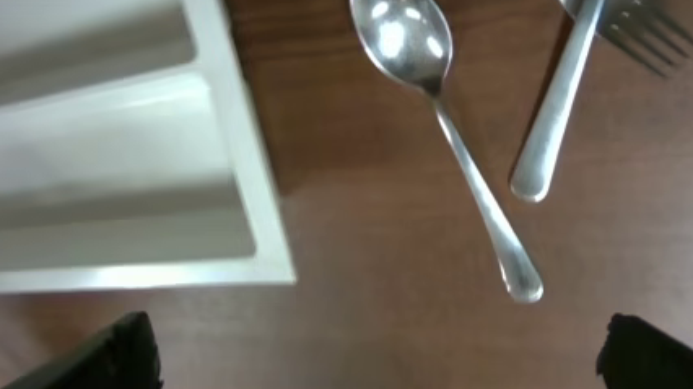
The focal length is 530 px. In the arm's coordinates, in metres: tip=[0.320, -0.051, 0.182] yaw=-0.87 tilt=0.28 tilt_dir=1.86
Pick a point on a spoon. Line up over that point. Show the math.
Spoon: at (396, 12)
Going straight down, the gripper lands at: (476, 102)
Gap right in the picture ≈ -0.039 m
Gap up in the picture ≈ 0.044 m
Picture right, in the arm's axes = (cos(yaw), sin(yaw)) = (cos(-0.87), sin(-0.87)) = (0.645, -0.764)
Picture up, in the arm's axes = (-sin(yaw), cos(yaw)) = (0.764, 0.645)
Move = gap right · picture right + gap up · picture up = -0.039 · (0.645, -0.764) + 0.044 · (0.764, 0.645) = (0.008, 0.058) m
Target = tip + move = (0.320, -0.051) + (0.008, 0.058) = (0.328, 0.007) m
Distance to move = √(0.008² + 0.058²) = 0.059 m
Already lined up (within 0.02 m)? 0.059 ≥ 0.02, so no
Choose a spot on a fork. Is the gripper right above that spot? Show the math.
Fork: at (638, 28)
Going straight down, the gripper lands at: (476, 102)
Gap right in the picture ≈ 0.071 m
Gap up in the picture ≈ 0.039 m
Picture right, in the arm's axes = (cos(yaw), sin(yaw)) = (cos(-0.87), sin(-0.87)) = (0.645, -0.764)
Picture up, in the arm's axes = (-sin(yaw), cos(yaw)) = (0.764, 0.645)
Move = gap right · picture right + gap up · picture up = 0.071 · (0.645, -0.764) + 0.039 · (0.764, 0.645) = (0.076, -0.029) m
Target = tip + move = (0.320, -0.051) + (0.076, -0.029) = (0.396, -0.080) m
Distance to move = √(0.076² + (-0.029)²) = 0.081 m
Lined up (within 0.02 m)? 0.081 ≥ 0.02, so no
